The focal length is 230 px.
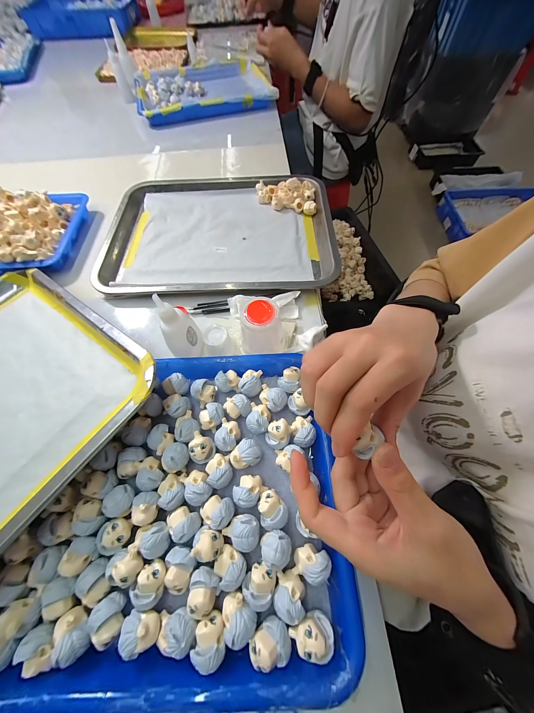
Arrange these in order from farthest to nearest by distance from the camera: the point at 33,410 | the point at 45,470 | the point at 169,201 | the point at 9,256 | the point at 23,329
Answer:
the point at 169,201 > the point at 9,256 > the point at 23,329 > the point at 33,410 > the point at 45,470

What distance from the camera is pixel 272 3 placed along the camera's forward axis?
0.721 meters

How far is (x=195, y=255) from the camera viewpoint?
14.35 inches

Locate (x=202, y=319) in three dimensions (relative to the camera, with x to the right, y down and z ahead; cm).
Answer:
(-8.8, -5.0, 31.7)

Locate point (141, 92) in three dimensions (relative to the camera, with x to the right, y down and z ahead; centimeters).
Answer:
(-31.2, -65.6, 58.3)

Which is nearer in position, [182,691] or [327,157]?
[182,691]

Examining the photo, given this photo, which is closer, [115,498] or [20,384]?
[115,498]

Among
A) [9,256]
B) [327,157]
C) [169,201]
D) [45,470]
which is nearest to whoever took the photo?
[45,470]

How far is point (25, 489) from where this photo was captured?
0.614 feet

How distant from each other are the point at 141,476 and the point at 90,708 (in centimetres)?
13.1

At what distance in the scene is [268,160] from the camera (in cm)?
53.1

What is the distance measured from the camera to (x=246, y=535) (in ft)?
0.601

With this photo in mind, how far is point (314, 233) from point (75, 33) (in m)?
1.171

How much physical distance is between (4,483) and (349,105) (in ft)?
3.331

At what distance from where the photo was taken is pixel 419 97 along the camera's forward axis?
5.538 feet

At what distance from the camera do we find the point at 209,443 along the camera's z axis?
219 millimetres

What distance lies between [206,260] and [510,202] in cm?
203.6

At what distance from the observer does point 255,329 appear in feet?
0.755

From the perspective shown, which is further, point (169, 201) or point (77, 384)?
point (169, 201)

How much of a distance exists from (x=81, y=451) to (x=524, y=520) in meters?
0.307

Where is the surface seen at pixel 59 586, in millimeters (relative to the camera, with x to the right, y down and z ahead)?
(-157, 174, 177)

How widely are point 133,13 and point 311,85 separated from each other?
744mm

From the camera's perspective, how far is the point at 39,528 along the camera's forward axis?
0.621ft
